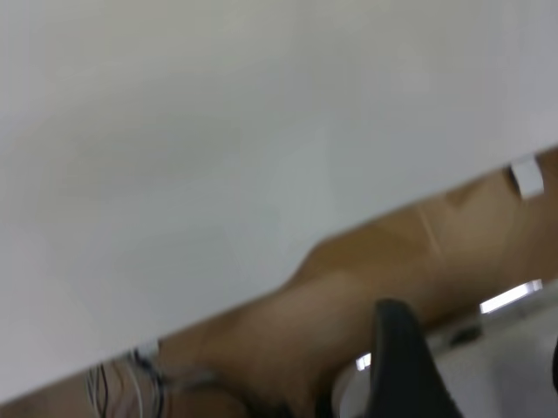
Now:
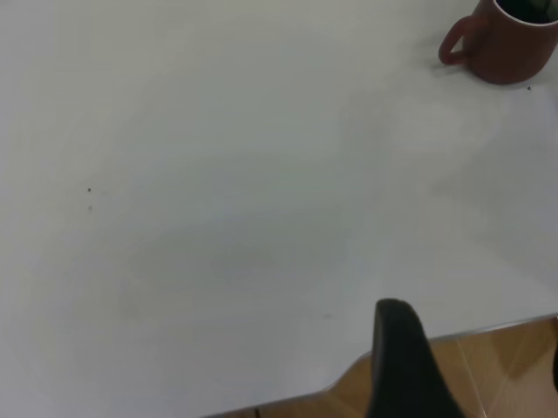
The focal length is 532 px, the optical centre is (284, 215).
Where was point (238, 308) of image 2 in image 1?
[175, 224]
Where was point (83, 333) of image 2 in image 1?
[11, 280]
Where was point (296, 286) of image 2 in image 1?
[234, 189]
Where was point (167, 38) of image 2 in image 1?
out of view
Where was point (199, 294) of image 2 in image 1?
[129, 216]
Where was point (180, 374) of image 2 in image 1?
[127, 302]
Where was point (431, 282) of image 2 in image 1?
[373, 160]
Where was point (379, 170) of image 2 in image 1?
[304, 40]
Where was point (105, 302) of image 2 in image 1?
[27, 242]
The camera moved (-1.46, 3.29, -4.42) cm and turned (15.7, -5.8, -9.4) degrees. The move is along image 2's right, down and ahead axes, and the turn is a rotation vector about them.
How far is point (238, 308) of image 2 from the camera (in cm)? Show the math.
Same point in image 1: (175, 224)
Lens distortion: small
Without the rotation = (175, 224) rotated by (-15.7, 5.8, 9.4) degrees = (215, 358)
Shift in y = 358 − 308 = 50 px
Pixels from centre = 358 − 215 = 143 px
Depth = (focal length × move down − pixels from centre × move ahead) / shift = (532 × 3.29 − 143 × (-4.42)) / 50 = (1750.28 − (-632.06)) / 50 = 2382.34 / 50 = 47.6 cm
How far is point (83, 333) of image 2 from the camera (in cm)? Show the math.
Same point in image 1: (11, 280)
Lens distortion: small
Without the rotation = (11, 280) rotated by (-15.7, 5.8, 9.4) degrees = (43, 386)
Shift in y = 386 − 333 = 53 px
Pixels from centre = 386 − 215 = 171 px
Depth = (focal length × move down − pixels from centre × move ahead) / shift = (532 × 3.29 − 171 × (-4.42)) / 53 = (1750.28 − (-755.82)) / 53 = 2506.1 / 53 = 47.3 cm
